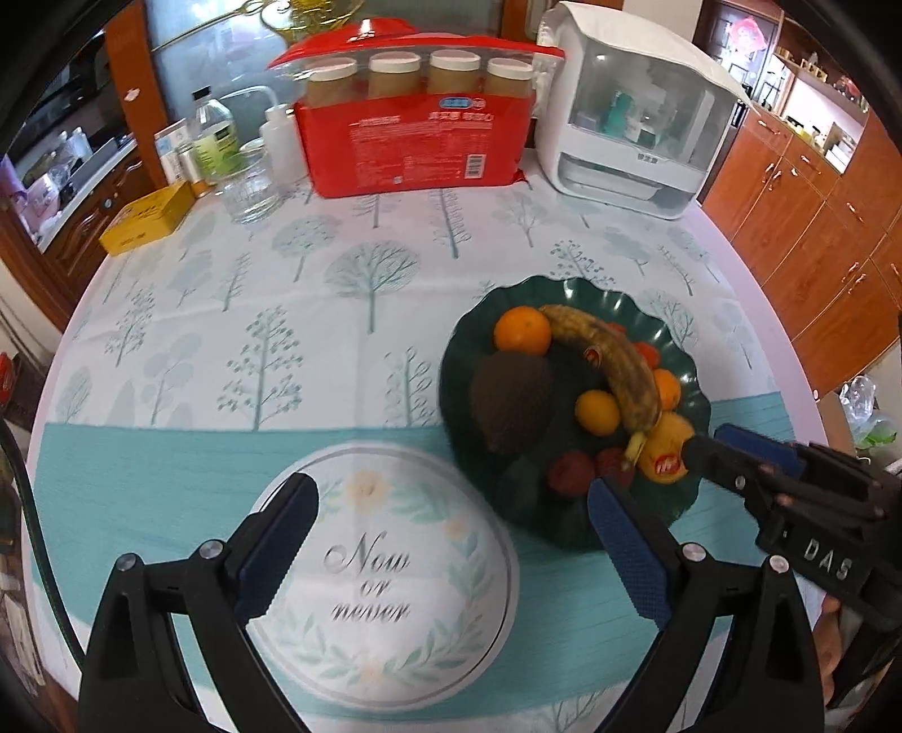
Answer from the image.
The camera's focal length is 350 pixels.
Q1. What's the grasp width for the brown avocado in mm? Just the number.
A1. 54

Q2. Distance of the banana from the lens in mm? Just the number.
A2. 219

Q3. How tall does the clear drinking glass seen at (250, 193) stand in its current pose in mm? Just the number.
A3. 78

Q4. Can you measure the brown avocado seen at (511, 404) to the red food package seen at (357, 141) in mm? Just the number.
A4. 342

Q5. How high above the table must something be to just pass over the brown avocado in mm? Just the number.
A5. 57

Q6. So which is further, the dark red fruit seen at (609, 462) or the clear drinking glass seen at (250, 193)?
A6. clear drinking glass

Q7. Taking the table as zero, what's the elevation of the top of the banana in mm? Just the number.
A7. 64

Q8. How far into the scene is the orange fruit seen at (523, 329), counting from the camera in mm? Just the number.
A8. 258

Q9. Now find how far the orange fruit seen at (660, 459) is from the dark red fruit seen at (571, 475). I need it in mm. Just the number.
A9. 68

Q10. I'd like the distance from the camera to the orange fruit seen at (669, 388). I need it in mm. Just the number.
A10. 242

